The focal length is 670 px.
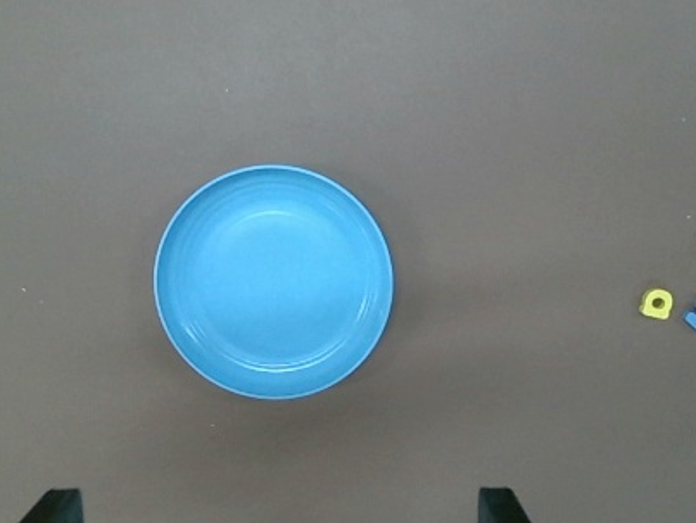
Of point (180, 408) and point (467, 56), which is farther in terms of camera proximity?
point (180, 408)

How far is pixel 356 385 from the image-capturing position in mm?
595

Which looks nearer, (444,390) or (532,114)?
(532,114)

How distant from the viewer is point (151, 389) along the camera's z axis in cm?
58.8

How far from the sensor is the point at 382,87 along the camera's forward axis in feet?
1.817

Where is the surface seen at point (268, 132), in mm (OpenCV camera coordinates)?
(-67, -108, 556)

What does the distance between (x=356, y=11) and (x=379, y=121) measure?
3.58 inches

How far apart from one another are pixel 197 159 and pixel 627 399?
434 mm

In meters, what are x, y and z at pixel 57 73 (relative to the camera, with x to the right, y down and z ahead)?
(-0.239, -0.155, 0.540)

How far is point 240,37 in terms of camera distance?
0.542 metres

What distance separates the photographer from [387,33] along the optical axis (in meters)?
0.547

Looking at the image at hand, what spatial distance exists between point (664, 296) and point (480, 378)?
0.569ft

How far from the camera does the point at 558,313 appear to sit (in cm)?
59.2

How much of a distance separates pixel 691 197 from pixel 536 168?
5.43 inches

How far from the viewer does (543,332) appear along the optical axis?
594 millimetres

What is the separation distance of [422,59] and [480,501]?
1.481ft

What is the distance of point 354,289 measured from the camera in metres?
0.573

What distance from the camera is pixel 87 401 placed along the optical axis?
58.7 cm

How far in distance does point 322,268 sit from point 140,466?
24.6cm

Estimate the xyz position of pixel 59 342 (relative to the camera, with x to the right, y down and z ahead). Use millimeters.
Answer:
(-253, 71, 577)

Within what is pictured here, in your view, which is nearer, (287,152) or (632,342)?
(287,152)
